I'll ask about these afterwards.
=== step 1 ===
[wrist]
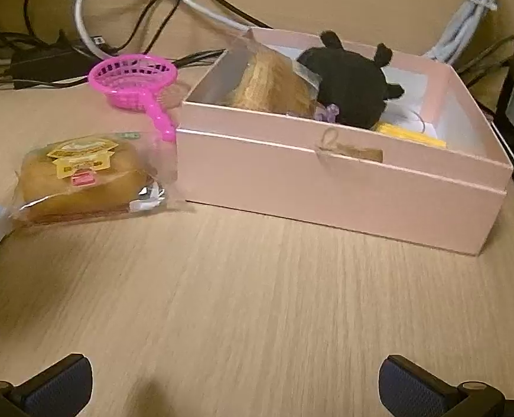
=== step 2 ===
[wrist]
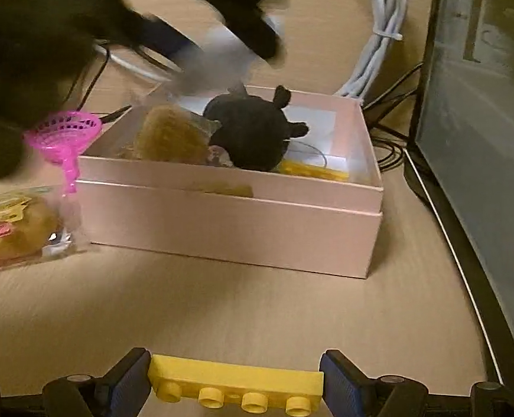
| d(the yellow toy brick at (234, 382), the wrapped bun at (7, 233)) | 0.22 m |
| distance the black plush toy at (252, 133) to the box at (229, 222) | 0.12 m |
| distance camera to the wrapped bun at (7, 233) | 0.26 m |
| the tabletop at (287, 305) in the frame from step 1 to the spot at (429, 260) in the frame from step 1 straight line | 0.10 m |
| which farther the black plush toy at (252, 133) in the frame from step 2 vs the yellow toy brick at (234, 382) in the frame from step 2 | the black plush toy |
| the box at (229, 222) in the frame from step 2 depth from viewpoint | 0.28 m |
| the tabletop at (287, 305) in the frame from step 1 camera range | 0.22 m |
